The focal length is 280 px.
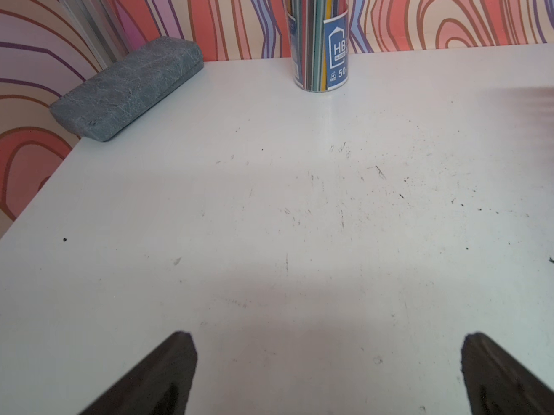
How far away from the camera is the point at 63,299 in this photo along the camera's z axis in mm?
224

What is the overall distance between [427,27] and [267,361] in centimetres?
41.6

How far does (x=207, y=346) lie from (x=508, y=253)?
0.663 feet

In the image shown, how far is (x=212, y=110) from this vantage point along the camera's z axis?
33.2cm

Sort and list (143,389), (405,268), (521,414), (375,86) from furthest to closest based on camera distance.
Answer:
(375,86) > (405,268) > (143,389) > (521,414)

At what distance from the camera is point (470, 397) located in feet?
0.277

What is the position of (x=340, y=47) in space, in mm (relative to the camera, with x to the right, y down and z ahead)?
(67, -158, 281)

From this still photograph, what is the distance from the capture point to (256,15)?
1.229ft

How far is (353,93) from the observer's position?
30.7 centimetres

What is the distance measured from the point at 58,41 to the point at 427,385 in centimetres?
48.2

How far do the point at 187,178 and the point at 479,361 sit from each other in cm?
24.9

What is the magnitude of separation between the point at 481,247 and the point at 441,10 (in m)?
0.320

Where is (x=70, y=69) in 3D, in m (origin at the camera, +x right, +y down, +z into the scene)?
(-0.245, -0.159, 0.383)

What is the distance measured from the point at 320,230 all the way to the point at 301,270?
0.107ft

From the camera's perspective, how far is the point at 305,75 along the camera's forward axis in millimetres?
308

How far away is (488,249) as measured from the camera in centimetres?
17.5

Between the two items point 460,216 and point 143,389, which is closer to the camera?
point 143,389

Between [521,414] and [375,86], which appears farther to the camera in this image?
[375,86]

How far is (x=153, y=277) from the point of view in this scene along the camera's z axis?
0.220 m

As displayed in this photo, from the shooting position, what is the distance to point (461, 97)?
27.3 centimetres

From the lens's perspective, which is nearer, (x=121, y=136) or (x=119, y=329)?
(x=119, y=329)

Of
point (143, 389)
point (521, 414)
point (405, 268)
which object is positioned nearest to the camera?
point (521, 414)

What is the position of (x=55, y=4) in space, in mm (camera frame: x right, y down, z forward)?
(-251, -221, 364)
